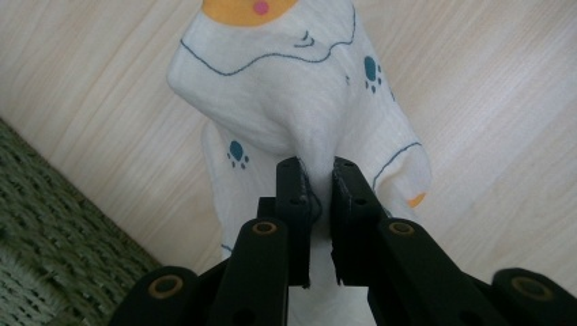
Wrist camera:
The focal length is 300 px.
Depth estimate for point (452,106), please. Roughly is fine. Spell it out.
one hundred ninety-four millimetres

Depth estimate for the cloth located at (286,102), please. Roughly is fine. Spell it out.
eighty-six millimetres

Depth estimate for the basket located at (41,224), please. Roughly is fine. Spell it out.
one hundred eighty-three millimetres

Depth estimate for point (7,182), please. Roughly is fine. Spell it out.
one hundred ninety millimetres

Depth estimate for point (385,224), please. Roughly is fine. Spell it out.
seventy-three millimetres

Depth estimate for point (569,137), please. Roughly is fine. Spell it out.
one hundred eighty-nine millimetres

